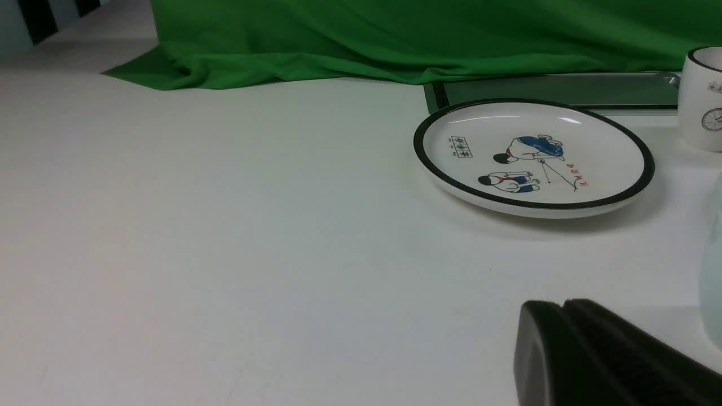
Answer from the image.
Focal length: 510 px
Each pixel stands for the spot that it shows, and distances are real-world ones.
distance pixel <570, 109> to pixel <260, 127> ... 11.7 inches
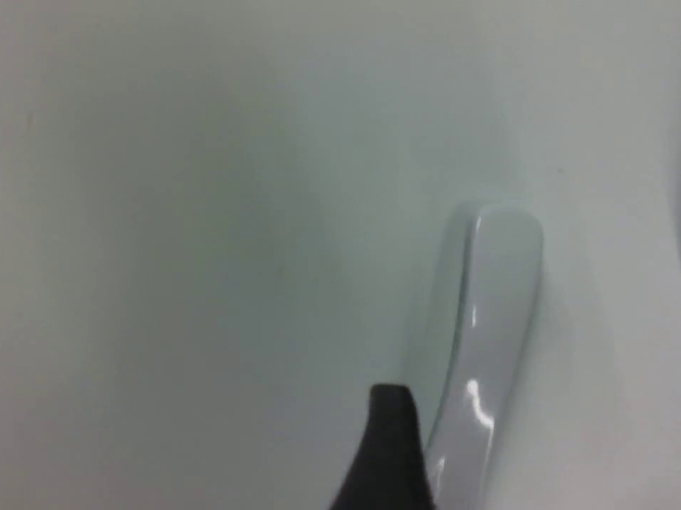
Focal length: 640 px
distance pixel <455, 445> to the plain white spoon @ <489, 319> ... 1.4 inches
